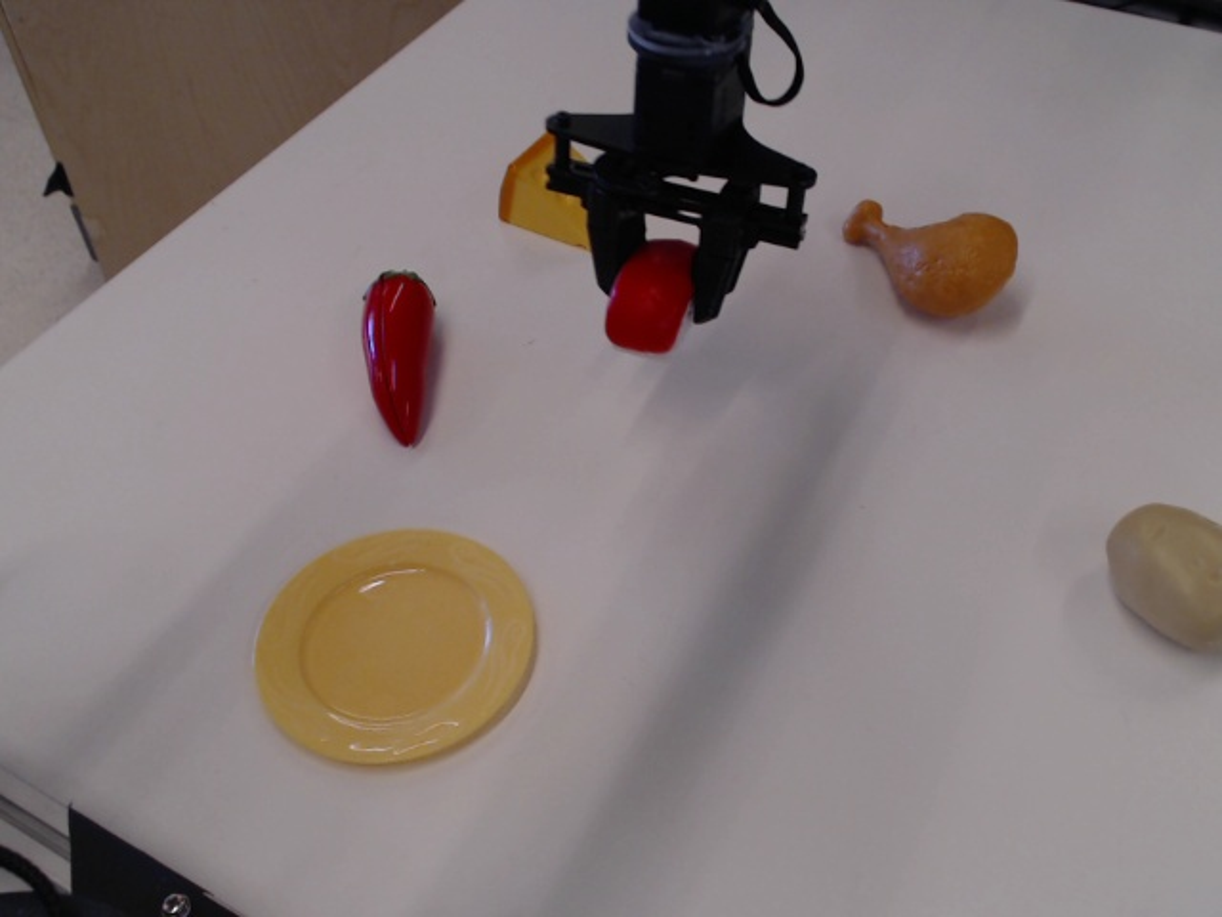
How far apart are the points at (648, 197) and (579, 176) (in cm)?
2.8
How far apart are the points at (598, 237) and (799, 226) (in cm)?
7.7
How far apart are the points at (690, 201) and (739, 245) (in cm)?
2.5
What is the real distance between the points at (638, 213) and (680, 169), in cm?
4.7
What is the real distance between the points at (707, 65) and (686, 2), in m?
0.02
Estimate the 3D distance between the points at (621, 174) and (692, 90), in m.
0.05
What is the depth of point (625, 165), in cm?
43.6
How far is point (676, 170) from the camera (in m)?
0.41
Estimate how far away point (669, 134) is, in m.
0.41
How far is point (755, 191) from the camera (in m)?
0.42
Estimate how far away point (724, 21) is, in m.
0.38
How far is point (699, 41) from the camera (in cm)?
37.8
